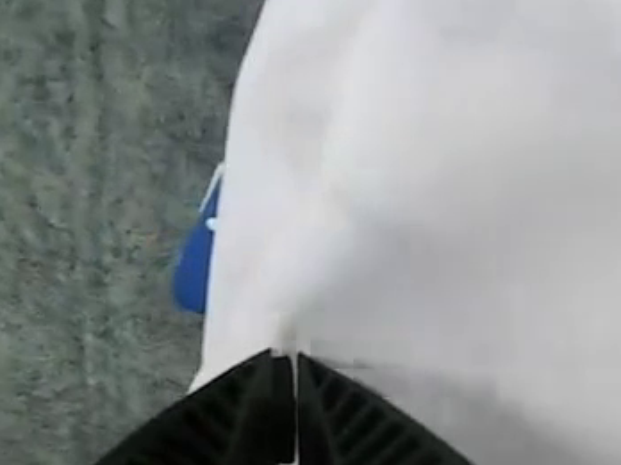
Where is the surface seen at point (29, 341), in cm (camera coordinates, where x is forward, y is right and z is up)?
(20.7, -7.1, -2.8)

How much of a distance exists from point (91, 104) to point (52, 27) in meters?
0.016

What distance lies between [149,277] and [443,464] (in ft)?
0.340

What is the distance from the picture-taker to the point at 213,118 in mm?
170

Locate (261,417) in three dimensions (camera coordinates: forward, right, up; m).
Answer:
(0.124, -0.008, -0.029)

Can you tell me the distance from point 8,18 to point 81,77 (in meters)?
0.017

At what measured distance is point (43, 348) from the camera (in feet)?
0.679

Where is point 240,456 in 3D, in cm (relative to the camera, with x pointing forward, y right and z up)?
(11.2, -1.0, -3.1)

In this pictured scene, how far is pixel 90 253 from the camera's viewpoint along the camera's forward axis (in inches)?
7.52

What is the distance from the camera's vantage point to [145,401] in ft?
0.690

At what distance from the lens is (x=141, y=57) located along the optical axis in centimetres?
16.6

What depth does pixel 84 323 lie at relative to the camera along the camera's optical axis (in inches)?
7.92

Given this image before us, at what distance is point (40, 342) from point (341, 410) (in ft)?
0.370

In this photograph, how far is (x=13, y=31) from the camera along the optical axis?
168 millimetres

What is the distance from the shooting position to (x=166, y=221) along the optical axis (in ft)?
0.601

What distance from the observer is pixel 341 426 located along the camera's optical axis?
0.117m

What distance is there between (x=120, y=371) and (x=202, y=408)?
0.096m
